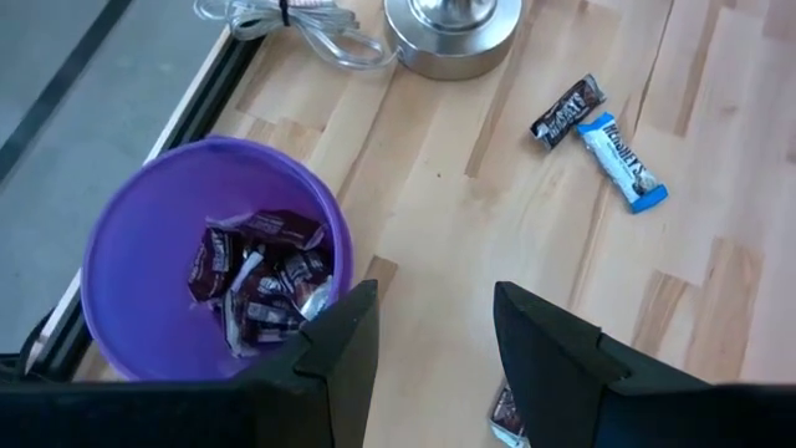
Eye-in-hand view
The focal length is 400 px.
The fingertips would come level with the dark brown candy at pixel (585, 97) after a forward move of 28.0 centimetres.
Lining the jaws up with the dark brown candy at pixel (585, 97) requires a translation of 15.3 centimetres to the right and 4.3 centimetres up.
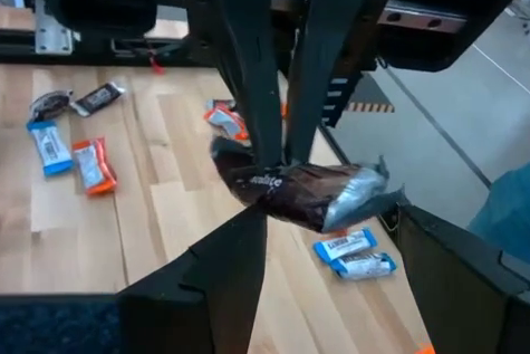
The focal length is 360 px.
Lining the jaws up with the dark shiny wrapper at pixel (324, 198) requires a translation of 0.4 centimetres to the left and 1.4 centimetres up.
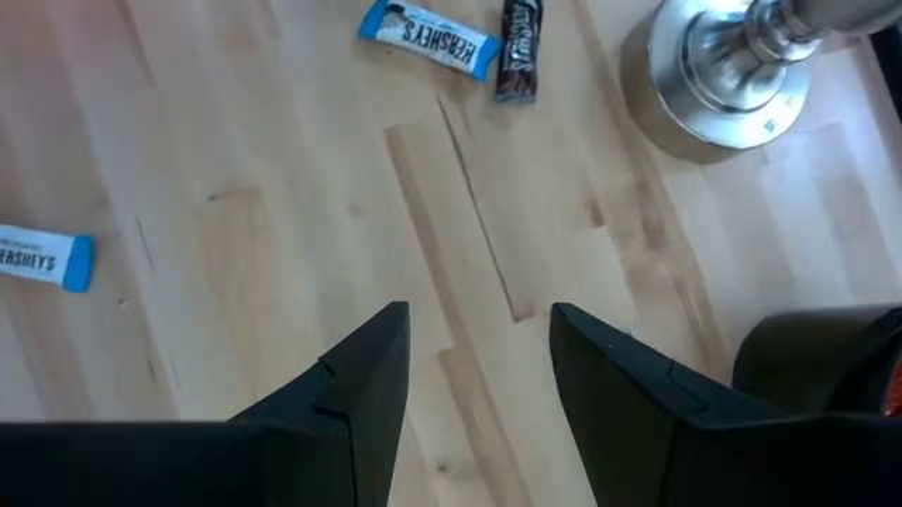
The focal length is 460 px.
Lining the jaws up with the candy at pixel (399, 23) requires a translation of 4.3 centimetres to the left and 9.0 centimetres up.
